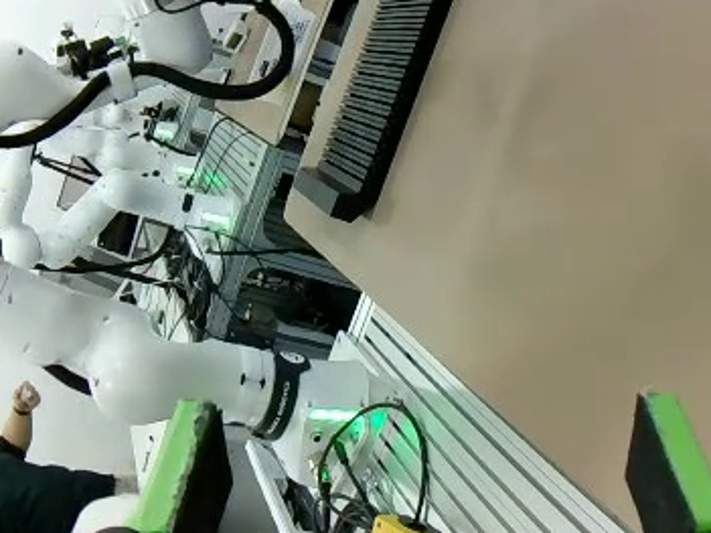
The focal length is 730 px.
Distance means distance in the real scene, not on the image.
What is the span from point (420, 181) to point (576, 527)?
0.386 metres

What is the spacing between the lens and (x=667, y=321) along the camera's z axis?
1.384 ft

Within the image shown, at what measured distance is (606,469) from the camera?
17.23 inches

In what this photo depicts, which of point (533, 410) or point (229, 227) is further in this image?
point (229, 227)

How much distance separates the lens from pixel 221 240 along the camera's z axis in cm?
200.2

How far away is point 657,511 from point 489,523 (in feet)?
2.254

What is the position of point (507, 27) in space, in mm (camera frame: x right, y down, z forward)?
(149, -235, 681)

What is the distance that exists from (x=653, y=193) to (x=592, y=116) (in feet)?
0.334

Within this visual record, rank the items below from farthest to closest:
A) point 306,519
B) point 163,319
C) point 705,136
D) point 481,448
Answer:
point 163,319 > point 306,519 > point 481,448 > point 705,136

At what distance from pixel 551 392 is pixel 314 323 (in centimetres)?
206.6

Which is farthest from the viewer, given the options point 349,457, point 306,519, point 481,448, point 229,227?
point 229,227

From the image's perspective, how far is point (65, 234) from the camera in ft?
6.323

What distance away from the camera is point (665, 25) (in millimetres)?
477

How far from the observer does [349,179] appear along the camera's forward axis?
2.841 feet

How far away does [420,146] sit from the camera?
0.781 m

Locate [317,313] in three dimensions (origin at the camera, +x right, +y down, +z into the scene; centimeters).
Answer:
(-13.6, 16.5, 255.8)

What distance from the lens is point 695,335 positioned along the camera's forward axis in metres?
0.398

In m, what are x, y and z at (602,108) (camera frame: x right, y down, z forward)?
(0.188, -0.119, 0.525)

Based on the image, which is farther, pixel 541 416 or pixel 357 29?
pixel 357 29

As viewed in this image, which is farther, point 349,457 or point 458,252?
point 349,457

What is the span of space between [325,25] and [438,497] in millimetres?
1423

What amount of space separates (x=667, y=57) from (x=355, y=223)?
1.576 feet

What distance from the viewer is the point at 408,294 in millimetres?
724
